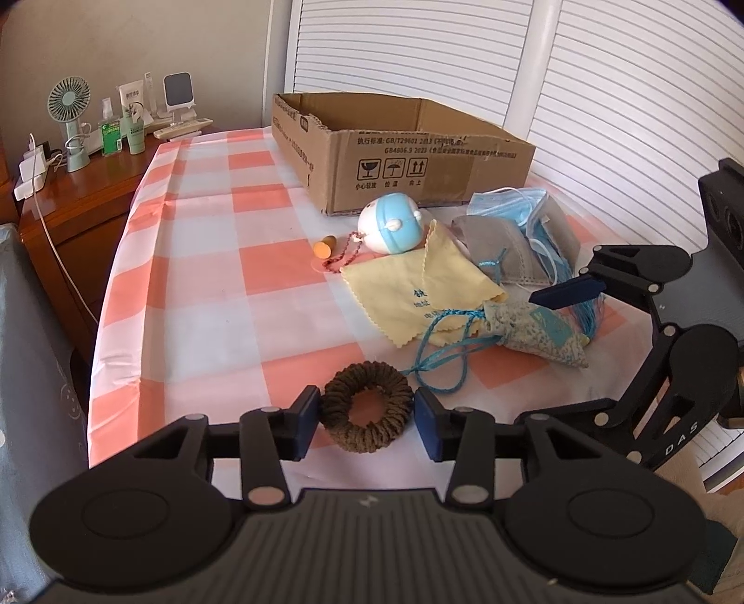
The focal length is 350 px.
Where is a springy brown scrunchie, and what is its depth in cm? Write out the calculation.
Position in the image: (370, 374)
Edge pixels: (328, 432), (406, 379)
Span in the image = √((406 − 328)² + (432 − 379)²) = 94 px
True span ≈ 4.2 cm
Depth = focal length × true span / span in the image = 350 × 4.2 / 94 = 15.6 cm
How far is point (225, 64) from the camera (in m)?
0.763
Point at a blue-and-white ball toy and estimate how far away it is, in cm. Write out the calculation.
Position in the image: (388, 227)
Edge pixels: (360, 237), (421, 212)
Span in the image = √((421 − 360)² + (237 − 212)²) = 66 px
True span ≈ 4.7 cm
Depth = focal length × true span / span in the image = 350 × 4.7 / 66 = 24.9 cm
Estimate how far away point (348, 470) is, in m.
0.140
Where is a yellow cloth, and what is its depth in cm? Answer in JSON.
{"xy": [401, 290], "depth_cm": 23.5}
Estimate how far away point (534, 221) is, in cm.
27.4
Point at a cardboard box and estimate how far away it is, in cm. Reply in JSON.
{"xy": [355, 147], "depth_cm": 25.3}
